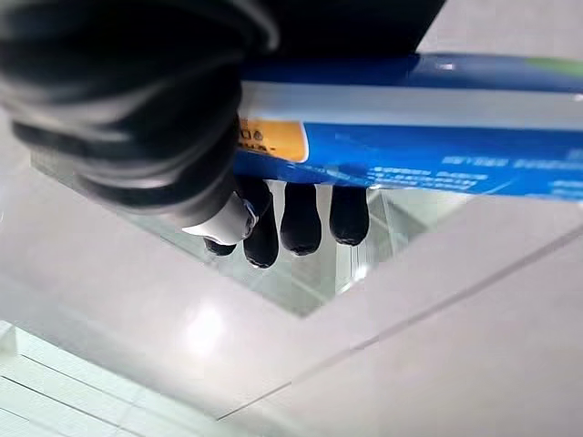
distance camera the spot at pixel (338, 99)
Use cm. 7.0 cm.
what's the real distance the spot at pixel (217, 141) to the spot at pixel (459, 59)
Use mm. 59 mm.
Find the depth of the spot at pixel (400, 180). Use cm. 8.4 cm.
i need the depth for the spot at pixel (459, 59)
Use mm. 67 mm.
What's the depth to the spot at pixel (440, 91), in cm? 6.4 cm.
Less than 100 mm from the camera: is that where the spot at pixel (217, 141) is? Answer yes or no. Yes.
